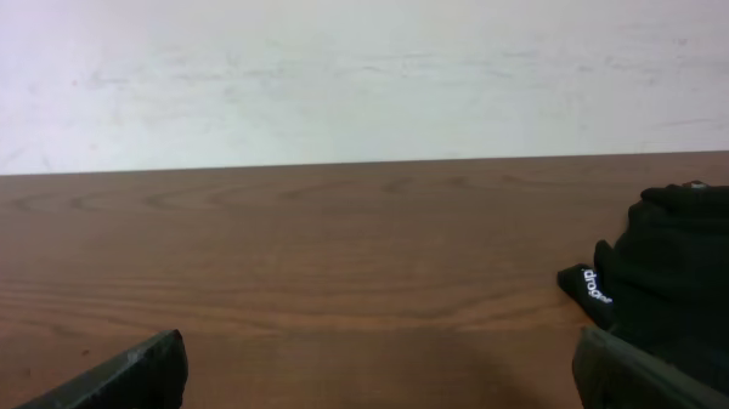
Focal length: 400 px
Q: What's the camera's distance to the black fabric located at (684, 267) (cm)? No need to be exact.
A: 31 cm.
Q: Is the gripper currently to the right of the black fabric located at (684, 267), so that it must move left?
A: No.
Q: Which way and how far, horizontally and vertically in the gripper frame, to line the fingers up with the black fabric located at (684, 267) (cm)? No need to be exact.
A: 24 cm right / 9 cm down.
